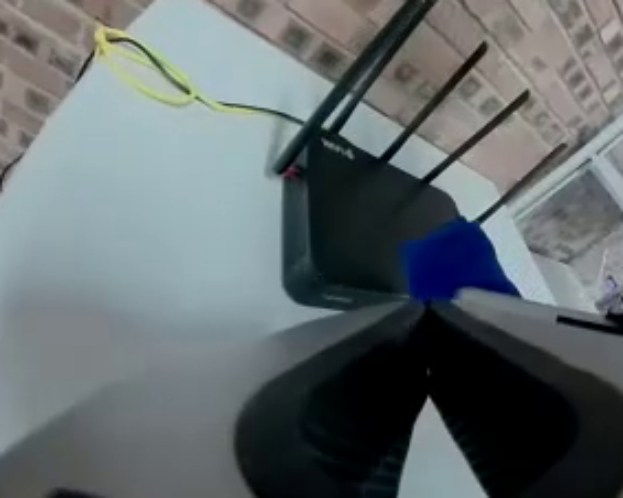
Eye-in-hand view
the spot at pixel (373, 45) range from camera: 216 mm.
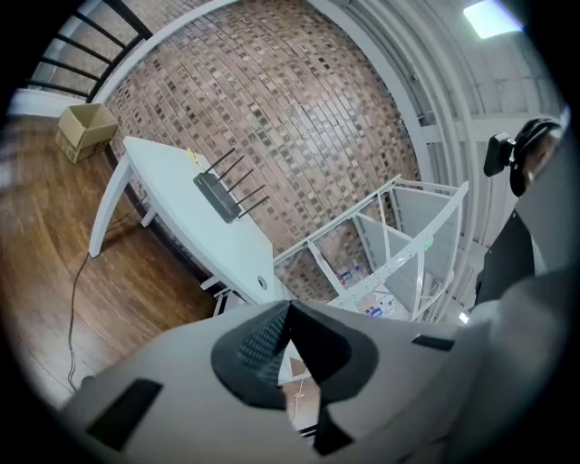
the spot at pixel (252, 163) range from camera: 867 mm.
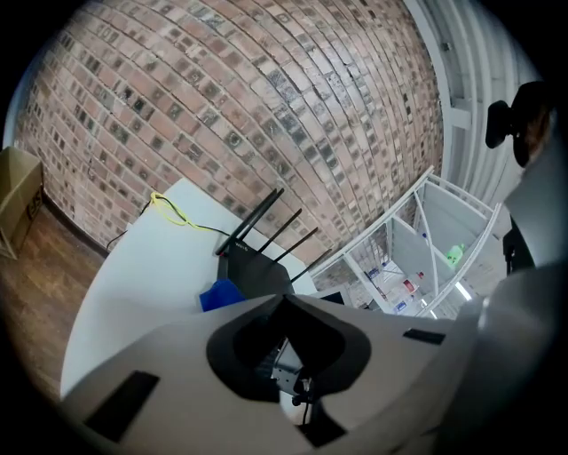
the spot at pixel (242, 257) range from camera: 330 mm.
